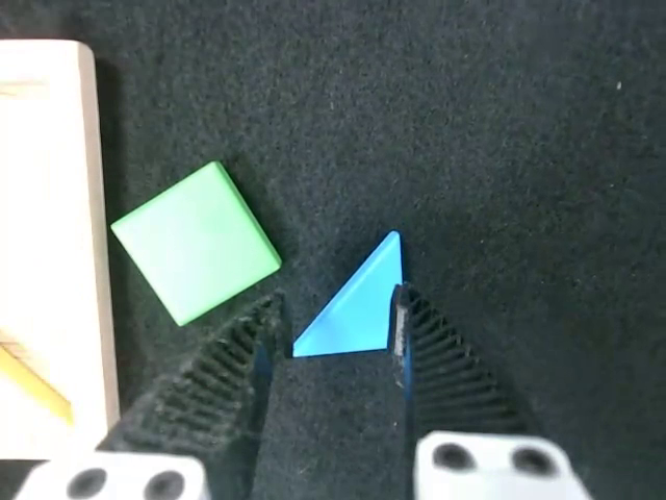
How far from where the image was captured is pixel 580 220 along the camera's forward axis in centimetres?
14.3

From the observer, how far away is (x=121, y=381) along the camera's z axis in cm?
14.9

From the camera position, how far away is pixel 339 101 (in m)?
0.136

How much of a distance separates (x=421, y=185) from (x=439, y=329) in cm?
4.7

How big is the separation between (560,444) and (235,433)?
0.120 m

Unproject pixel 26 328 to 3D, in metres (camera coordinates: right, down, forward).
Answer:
(-0.091, 0.026, 0.143)

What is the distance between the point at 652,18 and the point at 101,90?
158 millimetres

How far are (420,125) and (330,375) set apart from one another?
0.081 m

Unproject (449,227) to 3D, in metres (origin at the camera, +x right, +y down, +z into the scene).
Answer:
(0.037, -0.005, 0.143)

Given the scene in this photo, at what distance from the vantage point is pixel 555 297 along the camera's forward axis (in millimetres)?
147

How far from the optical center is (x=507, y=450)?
0.077 metres

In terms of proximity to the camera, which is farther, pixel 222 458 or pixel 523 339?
pixel 523 339

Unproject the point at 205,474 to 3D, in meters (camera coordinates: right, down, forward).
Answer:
(-0.019, 0.036, 0.073)

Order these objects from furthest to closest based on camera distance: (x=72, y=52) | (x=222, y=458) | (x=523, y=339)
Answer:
1. (x=523, y=339)
2. (x=72, y=52)
3. (x=222, y=458)

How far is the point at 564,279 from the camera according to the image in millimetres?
146

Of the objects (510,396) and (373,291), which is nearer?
(510,396)

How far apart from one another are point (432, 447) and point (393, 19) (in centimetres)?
11.1

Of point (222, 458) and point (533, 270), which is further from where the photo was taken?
point (533, 270)

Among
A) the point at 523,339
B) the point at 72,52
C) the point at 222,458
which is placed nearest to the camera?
the point at 222,458

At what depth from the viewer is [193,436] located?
82 millimetres

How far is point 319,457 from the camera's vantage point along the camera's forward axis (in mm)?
154

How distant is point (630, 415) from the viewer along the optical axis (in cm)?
15.3
